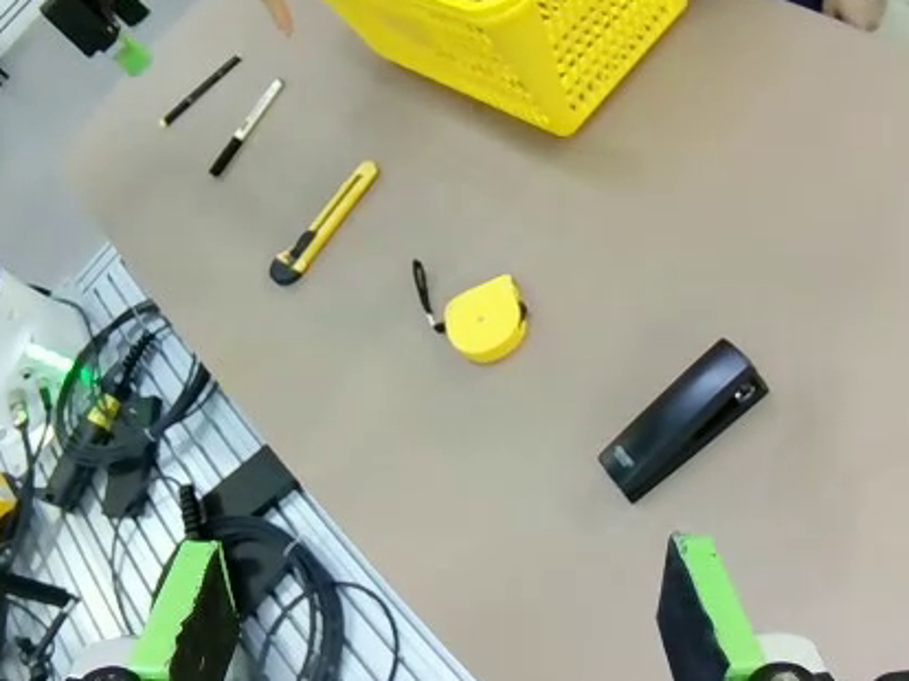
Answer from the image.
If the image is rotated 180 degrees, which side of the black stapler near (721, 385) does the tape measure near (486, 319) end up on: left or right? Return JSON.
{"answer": "right"}

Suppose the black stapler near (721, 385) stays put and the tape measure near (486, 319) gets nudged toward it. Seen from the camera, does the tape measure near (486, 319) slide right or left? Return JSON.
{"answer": "right"}

